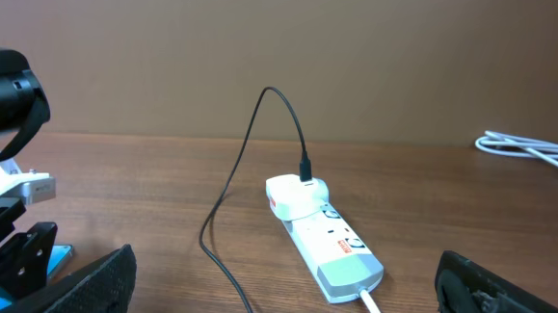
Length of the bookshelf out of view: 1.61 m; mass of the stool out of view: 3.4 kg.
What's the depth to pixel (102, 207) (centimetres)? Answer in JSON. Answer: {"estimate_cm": 44.4}
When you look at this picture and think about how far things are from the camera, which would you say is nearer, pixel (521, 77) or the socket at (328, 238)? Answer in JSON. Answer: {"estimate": "socket at (328, 238)"}
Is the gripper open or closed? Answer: The gripper is open, with its two dark fingers well apart.
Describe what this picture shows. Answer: A white power strip with a charger and a black cable plugged into it lies on a brown wooden surface in front of a plain tan wall, with dark gripper fingers at the bottom edge and a coiled white cord to the right.
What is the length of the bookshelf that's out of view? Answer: 1.61 m
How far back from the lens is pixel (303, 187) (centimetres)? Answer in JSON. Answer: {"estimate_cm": 37.2}
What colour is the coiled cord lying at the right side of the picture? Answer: The coiled cord is white.
